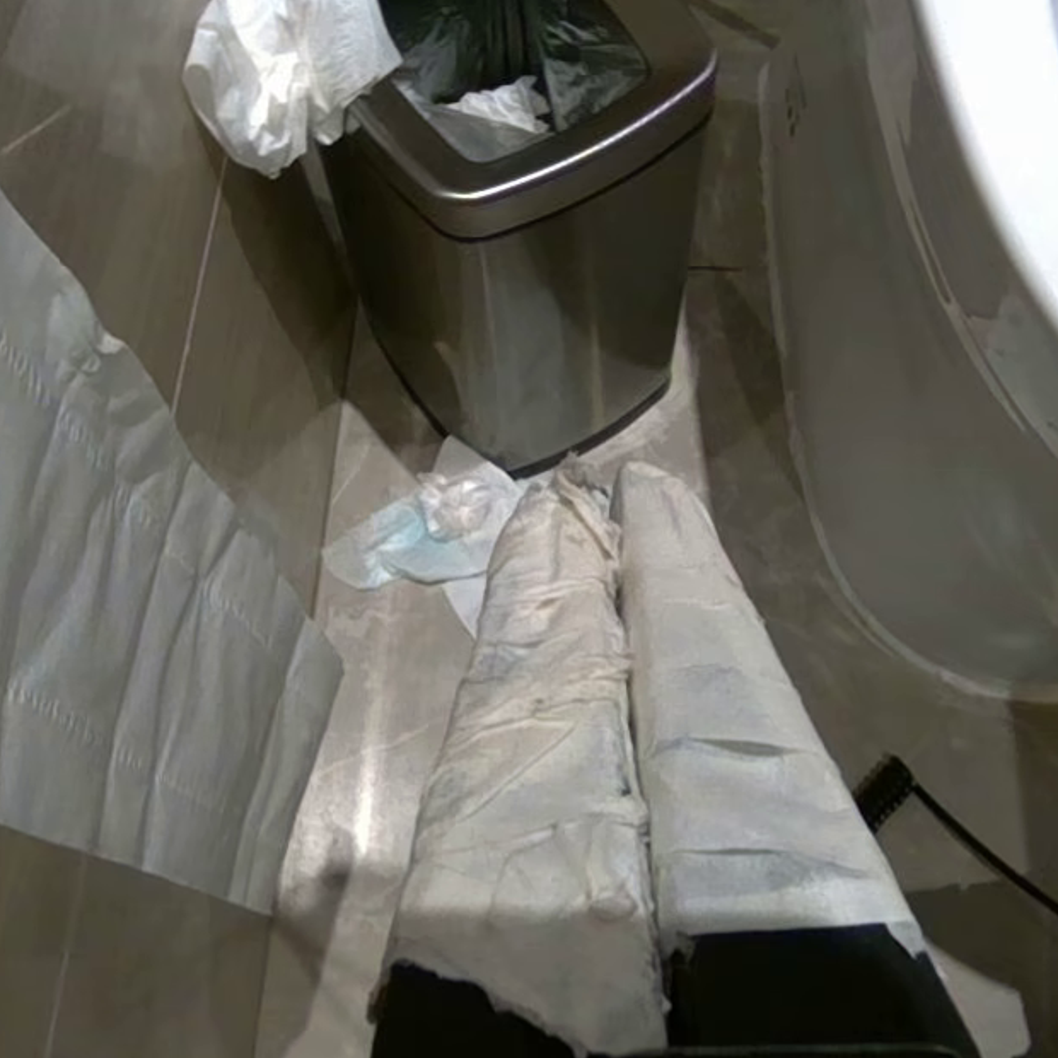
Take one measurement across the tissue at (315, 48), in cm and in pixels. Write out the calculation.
Actual span ~ 10.0 cm
Opposite edges: (195, 110), (381, 16)
Apparent span = sqrt((381 - 195)**2 + (110 - 16)**2) = 208 px
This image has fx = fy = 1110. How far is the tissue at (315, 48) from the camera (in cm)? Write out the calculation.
Depth = focal length * actual span / apparent span = 1110 * 10.0 / 208 = 53.4 cm
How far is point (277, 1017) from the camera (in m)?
0.673
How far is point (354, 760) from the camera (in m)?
0.735
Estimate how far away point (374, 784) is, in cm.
72.8
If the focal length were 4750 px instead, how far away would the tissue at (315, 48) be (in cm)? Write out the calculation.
Depth = focal length * actual span / apparent span = 4750 * 10.0 / 208 = 228.4 cm
